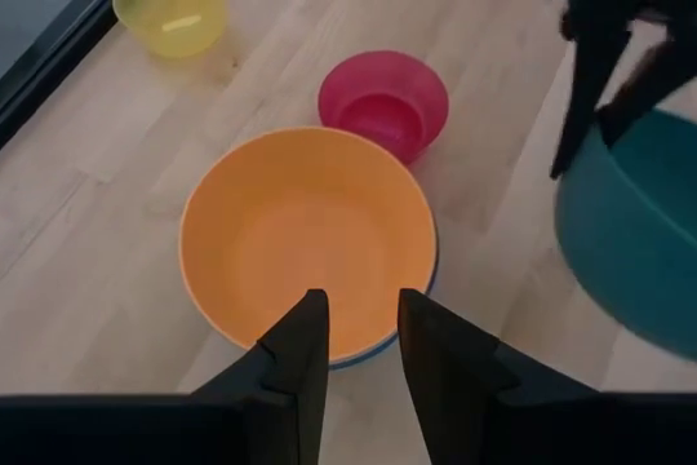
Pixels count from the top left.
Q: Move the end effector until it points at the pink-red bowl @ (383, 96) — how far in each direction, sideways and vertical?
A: Right: 47mm, up: 44mm.
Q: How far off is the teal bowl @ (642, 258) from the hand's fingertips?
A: About 138mm.
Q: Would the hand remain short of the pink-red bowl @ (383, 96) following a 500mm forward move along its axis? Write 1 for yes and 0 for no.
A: 0
